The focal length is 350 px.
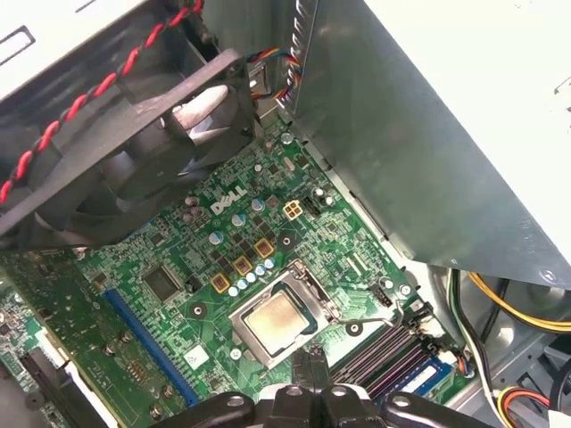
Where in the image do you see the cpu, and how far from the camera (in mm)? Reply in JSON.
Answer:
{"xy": [273, 323], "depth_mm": 232}

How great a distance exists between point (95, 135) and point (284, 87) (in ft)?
0.412

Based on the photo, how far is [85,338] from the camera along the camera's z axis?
17.7 centimetres

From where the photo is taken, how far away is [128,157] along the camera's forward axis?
12.4 centimetres

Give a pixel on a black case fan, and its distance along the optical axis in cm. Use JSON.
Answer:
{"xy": [133, 133], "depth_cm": 9.6}

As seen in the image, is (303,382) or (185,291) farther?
(185,291)

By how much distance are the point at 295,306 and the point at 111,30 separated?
0.616 ft

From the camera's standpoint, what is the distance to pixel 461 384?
243 mm

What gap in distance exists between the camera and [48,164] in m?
0.095

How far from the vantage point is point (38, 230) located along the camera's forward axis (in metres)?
0.123

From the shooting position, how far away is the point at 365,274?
0.243 meters

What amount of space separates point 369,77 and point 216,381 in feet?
0.675

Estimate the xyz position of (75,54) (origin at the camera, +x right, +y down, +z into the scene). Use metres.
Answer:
(-0.052, -0.041, 0.086)

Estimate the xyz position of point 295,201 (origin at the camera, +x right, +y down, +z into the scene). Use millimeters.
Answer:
(7, -12, 241)

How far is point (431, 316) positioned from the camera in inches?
9.04

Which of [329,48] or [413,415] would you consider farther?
[329,48]

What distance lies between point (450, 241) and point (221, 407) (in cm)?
12.6

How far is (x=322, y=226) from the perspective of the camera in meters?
0.243

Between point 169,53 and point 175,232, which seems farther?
point 175,232
